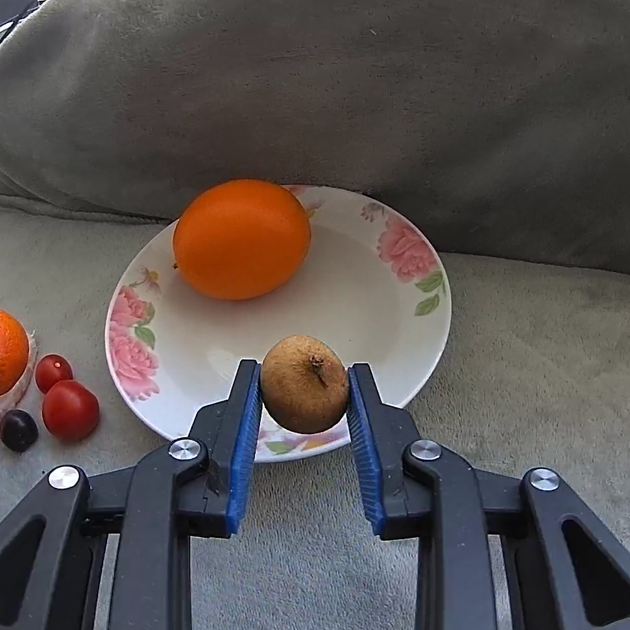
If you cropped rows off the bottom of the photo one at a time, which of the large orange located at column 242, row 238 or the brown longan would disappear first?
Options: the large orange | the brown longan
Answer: the brown longan
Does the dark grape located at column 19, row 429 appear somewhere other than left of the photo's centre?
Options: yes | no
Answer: no
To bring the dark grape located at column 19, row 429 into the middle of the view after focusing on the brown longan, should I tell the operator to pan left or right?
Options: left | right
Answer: left
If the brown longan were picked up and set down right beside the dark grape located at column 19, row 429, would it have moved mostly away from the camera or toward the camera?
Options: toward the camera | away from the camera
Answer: away from the camera
